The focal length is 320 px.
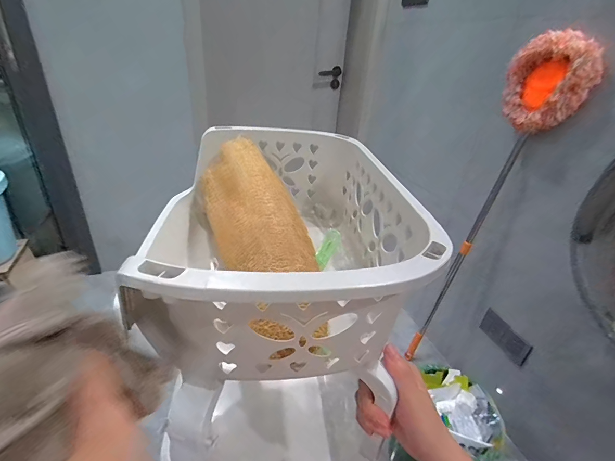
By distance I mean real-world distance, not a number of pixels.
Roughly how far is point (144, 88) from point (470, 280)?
4.632 ft

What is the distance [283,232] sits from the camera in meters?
0.30

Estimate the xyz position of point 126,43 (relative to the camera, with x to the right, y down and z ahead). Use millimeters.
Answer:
(-622, -641, 1129)

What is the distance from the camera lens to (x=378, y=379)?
0.967 ft

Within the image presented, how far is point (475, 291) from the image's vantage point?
4.023 feet

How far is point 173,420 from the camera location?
0.857 feet

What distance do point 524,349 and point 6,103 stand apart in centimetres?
199.4

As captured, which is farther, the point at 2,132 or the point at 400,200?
the point at 2,132

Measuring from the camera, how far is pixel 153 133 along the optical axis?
50.33 inches

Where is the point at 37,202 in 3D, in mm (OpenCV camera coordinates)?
(-1140, -120, 1390)

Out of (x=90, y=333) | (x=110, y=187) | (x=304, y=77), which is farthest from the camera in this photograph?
(x=304, y=77)

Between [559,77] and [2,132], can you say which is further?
[2,132]

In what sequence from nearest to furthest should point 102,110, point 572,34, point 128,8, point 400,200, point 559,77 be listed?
point 400,200, point 572,34, point 559,77, point 128,8, point 102,110

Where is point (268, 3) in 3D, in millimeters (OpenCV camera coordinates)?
(-188, -1099, 1578)

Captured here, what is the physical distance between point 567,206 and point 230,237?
1.04 meters

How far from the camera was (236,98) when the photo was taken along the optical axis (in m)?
1.79

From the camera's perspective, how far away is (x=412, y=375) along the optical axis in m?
0.30

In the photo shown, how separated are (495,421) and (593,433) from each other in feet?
1.11

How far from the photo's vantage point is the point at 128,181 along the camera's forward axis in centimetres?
135.0

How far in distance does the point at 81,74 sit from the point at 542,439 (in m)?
1.96

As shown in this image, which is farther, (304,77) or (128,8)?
(304,77)

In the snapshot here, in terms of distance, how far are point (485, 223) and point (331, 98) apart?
113.8cm

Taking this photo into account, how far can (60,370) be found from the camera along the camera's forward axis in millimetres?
155
